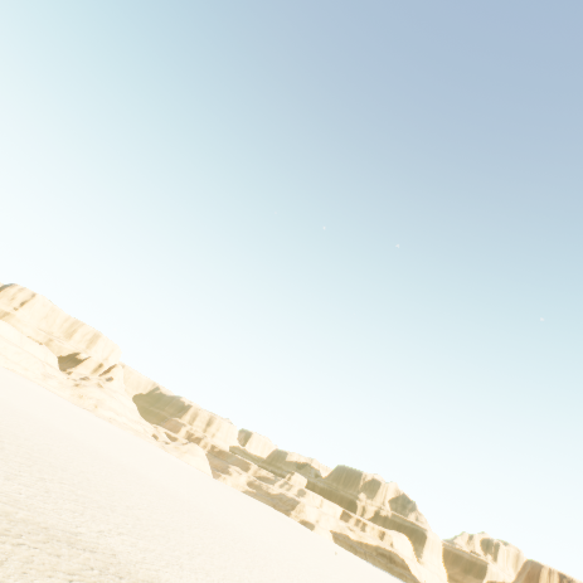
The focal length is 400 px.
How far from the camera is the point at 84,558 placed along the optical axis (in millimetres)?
7730

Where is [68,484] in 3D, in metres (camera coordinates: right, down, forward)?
(-7.71, 6.73, 13.30)

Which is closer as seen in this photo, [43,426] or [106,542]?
[106,542]

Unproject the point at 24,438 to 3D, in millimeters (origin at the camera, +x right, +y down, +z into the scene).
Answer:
(-11906, 6679, 17409)

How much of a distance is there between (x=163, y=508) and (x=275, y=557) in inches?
309

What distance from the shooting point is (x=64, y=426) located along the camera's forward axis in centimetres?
3240

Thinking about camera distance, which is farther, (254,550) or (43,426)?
(43,426)

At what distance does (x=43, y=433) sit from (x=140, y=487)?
6.38 m

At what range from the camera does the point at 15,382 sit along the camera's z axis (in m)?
58.5

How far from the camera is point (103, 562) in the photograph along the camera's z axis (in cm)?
804

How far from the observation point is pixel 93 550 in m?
8.38

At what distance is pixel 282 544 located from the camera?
100 feet

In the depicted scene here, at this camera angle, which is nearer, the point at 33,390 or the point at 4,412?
the point at 4,412

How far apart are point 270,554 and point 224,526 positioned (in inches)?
130

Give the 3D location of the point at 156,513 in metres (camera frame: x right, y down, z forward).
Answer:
(-5.78, 9.59, 16.33)

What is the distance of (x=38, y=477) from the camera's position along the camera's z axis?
1208cm

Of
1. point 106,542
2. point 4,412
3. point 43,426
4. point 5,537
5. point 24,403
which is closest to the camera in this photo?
point 5,537

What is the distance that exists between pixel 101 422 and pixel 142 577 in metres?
72.2

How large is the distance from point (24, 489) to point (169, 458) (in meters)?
72.6

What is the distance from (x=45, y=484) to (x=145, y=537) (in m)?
3.45

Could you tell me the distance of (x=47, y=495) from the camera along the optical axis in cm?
1071

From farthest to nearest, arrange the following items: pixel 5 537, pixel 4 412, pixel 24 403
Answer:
pixel 24 403
pixel 4 412
pixel 5 537

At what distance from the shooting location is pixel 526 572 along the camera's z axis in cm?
6912
